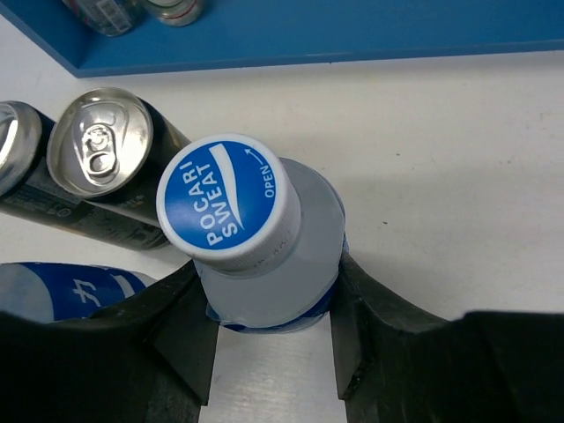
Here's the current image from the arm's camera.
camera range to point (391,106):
0.299 metres
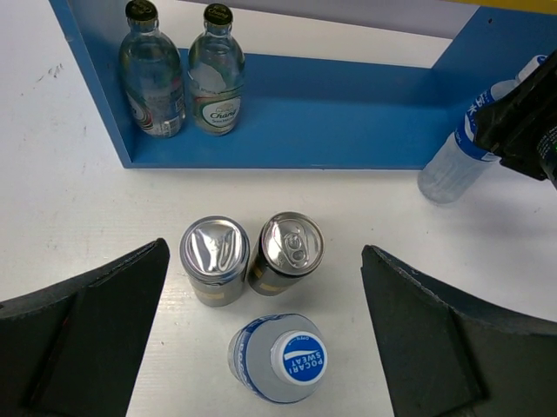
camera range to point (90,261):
0.385 metres
